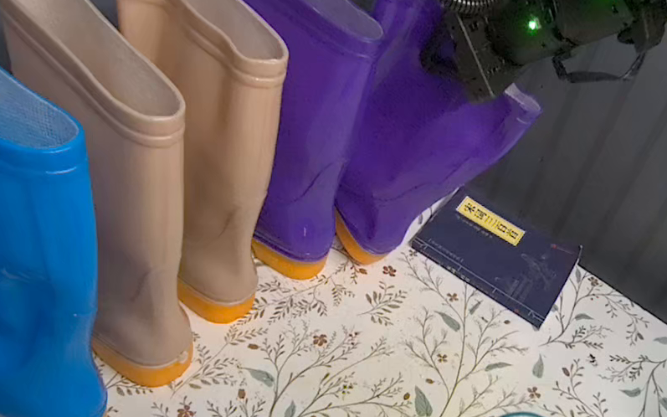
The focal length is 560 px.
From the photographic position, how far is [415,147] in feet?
1.77

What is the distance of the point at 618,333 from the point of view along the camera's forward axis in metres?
0.62

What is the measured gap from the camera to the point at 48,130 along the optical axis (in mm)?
306

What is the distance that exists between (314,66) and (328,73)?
13mm

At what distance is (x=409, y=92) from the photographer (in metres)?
0.52

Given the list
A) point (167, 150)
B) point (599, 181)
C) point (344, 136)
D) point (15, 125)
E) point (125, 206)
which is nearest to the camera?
point (15, 125)

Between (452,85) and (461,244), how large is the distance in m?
0.25

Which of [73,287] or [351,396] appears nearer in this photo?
[73,287]

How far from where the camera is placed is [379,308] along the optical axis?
1.996 ft

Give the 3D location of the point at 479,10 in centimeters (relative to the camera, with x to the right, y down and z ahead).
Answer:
(10.6, -12.8, 39.9)

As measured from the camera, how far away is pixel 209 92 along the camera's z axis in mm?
431

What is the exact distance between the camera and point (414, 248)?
27.04 inches

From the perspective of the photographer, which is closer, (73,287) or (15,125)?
(15,125)

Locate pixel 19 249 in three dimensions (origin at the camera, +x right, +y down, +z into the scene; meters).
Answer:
(-0.160, 0.023, 0.335)

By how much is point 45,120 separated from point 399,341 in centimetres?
37.6

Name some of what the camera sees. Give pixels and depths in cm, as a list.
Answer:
- table (336, 389): 52.5 cm

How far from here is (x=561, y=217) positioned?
30.21 inches

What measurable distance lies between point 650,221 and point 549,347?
23.1cm
